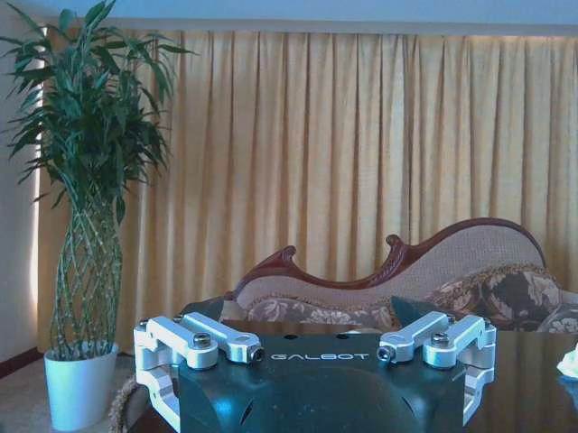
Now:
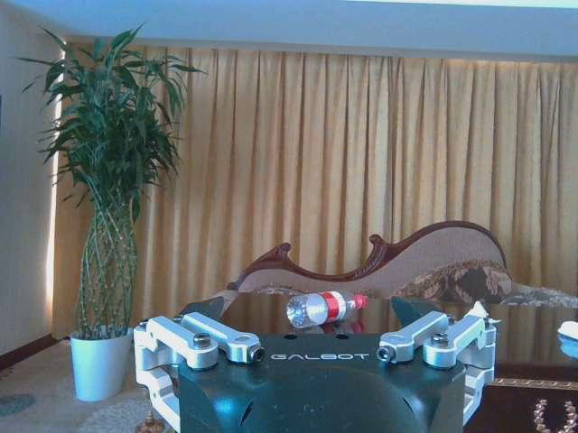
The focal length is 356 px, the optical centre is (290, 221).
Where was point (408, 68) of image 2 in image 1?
[426, 46]
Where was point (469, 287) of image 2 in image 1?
[507, 296]
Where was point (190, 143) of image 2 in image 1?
[183, 136]
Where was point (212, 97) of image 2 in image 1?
[207, 85]
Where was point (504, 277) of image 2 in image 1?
[549, 284]
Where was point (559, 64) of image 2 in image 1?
out of view
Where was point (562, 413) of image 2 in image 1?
out of view
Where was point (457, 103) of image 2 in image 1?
[481, 85]
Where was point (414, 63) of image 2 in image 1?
[433, 41]
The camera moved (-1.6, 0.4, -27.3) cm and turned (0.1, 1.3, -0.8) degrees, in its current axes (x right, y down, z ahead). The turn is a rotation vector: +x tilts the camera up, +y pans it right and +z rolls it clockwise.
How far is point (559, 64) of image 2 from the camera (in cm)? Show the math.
In image 1: out of view, so can't triangulate
Depth by eye ≈ 271.9 cm
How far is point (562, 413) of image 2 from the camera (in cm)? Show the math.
In image 1: out of view, so can't triangulate
Depth by eye ≈ 56.9 cm
